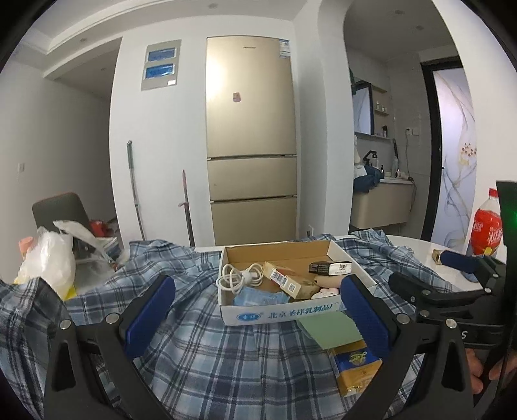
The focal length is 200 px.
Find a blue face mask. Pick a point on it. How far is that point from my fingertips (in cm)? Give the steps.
Where the fingertips would meet: pixel (258, 269), depth ≈ 13.1 cm
Blue face mask: pixel (250, 296), depth ≈ 26.9 cm
Forward = object depth − fingertip depth = 26.9 − 13.1 = 13.8 cm
Right of the fingertips ≈ -1.1 cm
Down from the fingertips ≈ 7.8 cm
Distance = √(forward² + right² + down²) = √(13.8² + (-1.1)² + 7.8²) = 15.9 cm
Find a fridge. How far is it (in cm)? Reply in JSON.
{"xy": [250, 99], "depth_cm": 98.7}
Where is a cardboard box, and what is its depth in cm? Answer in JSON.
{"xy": [295, 256], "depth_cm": 42.4}
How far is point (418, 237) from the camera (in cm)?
159.5
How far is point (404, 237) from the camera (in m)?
0.51
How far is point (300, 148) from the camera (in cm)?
165.6
